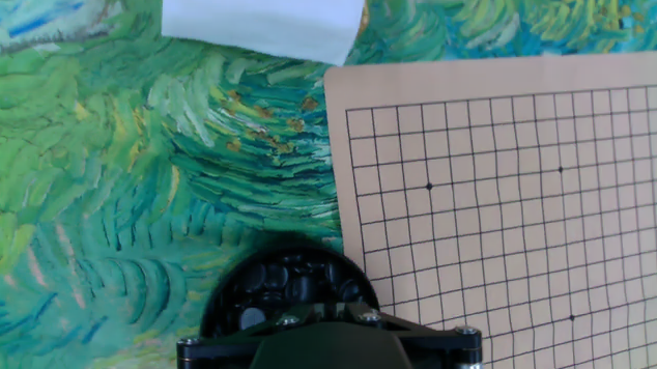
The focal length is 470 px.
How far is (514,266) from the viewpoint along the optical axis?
0.433 metres

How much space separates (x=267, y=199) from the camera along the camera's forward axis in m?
0.370

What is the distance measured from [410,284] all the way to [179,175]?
0.694 ft

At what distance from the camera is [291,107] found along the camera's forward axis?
1.228 ft

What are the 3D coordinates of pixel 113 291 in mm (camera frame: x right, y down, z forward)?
(-155, 78, 340)

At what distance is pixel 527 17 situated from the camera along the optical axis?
0.434 meters

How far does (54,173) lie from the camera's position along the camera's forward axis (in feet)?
1.078

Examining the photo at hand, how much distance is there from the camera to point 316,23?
0.327 metres

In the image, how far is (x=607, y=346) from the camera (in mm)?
463

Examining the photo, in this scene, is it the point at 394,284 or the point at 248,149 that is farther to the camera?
the point at 394,284

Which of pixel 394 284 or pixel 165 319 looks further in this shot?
pixel 394 284

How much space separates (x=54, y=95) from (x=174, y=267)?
0.481 feet

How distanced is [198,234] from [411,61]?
22.7 cm

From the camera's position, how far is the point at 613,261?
0.465m

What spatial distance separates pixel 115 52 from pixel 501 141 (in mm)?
327

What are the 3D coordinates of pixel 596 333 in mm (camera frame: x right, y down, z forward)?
(264, 147, 459)

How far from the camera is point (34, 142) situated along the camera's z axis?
1.066ft

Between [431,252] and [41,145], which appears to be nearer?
[41,145]

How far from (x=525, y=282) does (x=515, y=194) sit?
0.083 m

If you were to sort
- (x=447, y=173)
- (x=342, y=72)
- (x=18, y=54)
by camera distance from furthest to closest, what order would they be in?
(x=447, y=173) > (x=342, y=72) > (x=18, y=54)

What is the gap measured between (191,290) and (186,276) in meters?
0.012

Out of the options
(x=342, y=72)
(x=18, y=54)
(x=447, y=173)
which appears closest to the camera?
(x=18, y=54)

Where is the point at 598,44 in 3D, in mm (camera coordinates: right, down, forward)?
(263, -137, 457)
